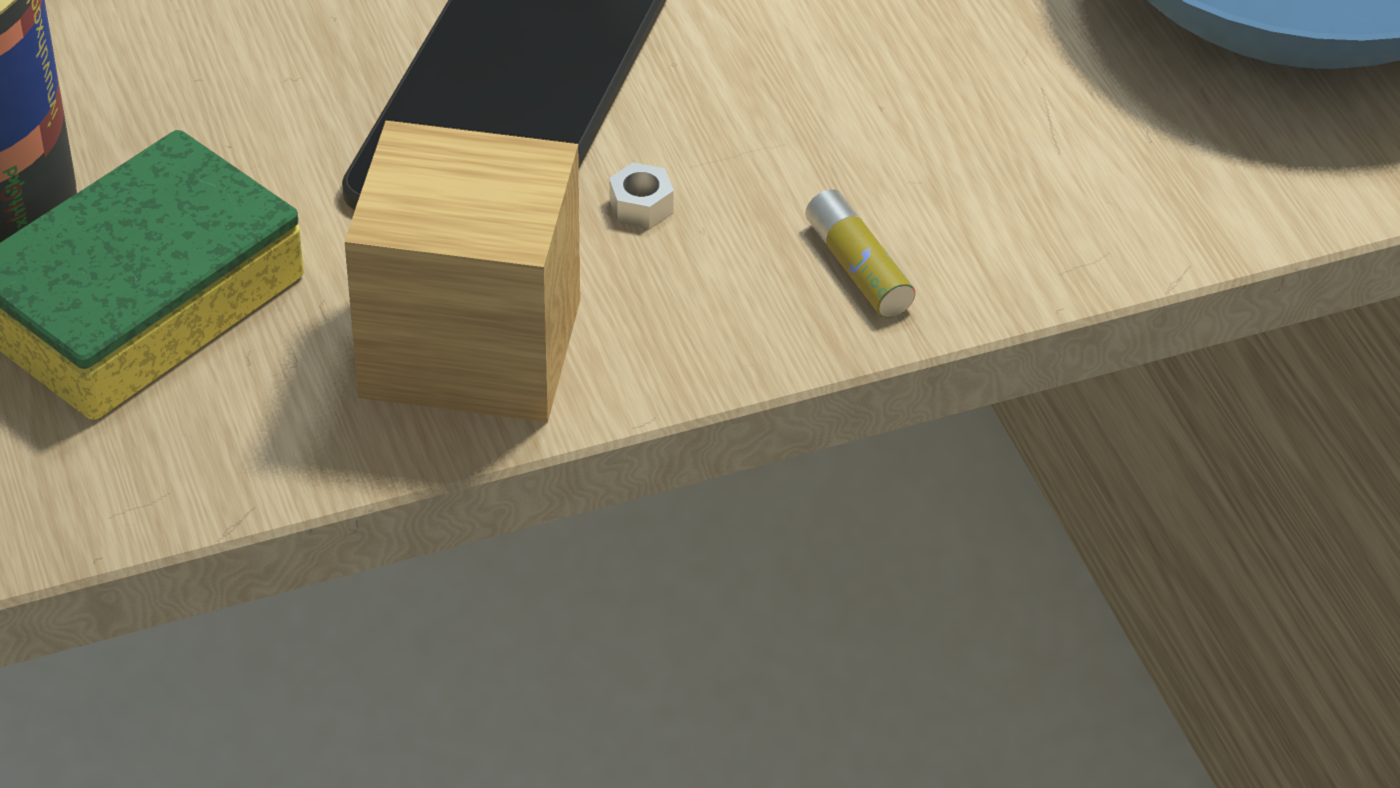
**Question:** How far does the battery at (860, 253) sit from the block at (465, 270)? No need to be exact. Answer in a sentence.
**Answer:** distance from the block at (465, 270) to the battery at (860, 253) is roughly 146mm

**Question:** Does the gap between the lens and the block at (465, 270) exceed 500mm?
**Answer:** yes

**Question:** Next: the sponge at (142, 271) or point (223, 664), which is closer to the camera? Answer in a sentence.
**Answer:** Between the sponge at (142, 271) and point (223, 664), the lens is nearest to the sponge at (142, 271).

**Question:** What's the z-distance of the battery at (860, 253) from the camera? No need to be exact. Answer in a sentence.
**Answer:** In camera coordinates, the battery at (860, 253) has a depth of 1034mm.

**Question:** camera to the nut at (641, 184) distance pls
No need to be exact. Answer in a sentence.
**Answer:** Measured from the camera, the nut at (641, 184) is 1068mm away.

**Question:** What is the distance between the camera and point (133, 181)? No need to be exact. Answer in a sentence.
**Answer:** The scene depth at point (133, 181) is 1027mm.

**Question:** Please report the distance between the lens and point (961, 113). No need to be exact. Answer in a sentence.
**Answer:** The photo places point (961, 113) at a depth of 1102mm.

